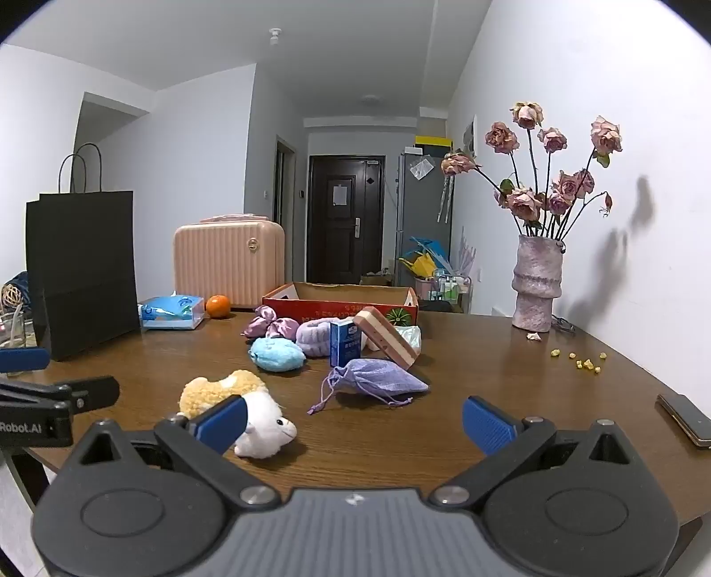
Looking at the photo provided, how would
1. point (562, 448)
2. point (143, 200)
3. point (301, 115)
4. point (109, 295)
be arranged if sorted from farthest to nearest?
point (301, 115)
point (143, 200)
point (109, 295)
point (562, 448)

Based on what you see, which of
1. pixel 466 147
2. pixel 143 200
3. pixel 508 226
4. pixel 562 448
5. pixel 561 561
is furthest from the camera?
pixel 143 200

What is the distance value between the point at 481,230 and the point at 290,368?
196.6 cm

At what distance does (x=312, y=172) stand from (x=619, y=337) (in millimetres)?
5001

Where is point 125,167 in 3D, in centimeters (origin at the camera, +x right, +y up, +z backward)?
(-266.1, 176.0, -280.7)

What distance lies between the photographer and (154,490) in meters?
0.049

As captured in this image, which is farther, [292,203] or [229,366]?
[292,203]

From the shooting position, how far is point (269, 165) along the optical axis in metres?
3.333

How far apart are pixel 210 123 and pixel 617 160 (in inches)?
132.58

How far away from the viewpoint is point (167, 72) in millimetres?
2243

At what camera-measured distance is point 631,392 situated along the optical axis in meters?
0.425

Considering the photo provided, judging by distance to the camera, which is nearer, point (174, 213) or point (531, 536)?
point (531, 536)

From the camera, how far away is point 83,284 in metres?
0.503

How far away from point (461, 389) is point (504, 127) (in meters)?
0.561

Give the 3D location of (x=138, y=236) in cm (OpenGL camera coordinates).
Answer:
(-241.9, 93.1, -301.7)

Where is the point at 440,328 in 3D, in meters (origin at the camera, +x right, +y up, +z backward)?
(0.199, -0.020, -0.771)

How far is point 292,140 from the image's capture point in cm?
398.6

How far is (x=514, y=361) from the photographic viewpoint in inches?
22.69

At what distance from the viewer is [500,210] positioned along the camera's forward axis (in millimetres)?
1655

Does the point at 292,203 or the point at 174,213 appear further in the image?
the point at 292,203

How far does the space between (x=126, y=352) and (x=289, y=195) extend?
4088 mm

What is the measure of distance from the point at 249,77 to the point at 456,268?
9.144 feet

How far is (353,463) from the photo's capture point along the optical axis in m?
0.307
